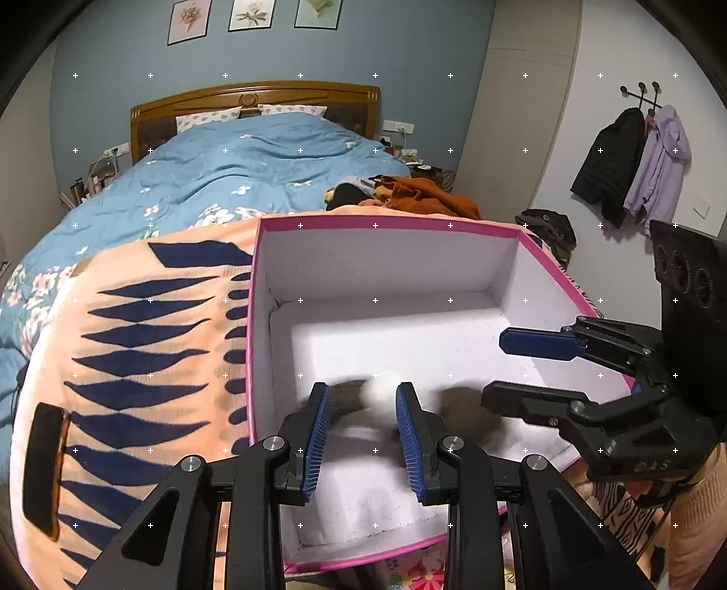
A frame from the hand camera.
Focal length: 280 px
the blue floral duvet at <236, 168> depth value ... 85 centimetres
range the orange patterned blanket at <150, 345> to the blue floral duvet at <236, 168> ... 90 centimetres
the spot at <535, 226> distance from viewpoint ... 129 centimetres
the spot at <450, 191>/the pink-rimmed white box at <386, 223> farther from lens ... The spot at <450, 191>
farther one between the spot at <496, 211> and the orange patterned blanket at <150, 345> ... The spot at <496, 211>
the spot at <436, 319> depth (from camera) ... 31 centimetres
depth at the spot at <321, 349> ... 26 centimetres
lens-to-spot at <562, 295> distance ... 24 centimetres
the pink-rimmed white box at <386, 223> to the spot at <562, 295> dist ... 20 centimetres
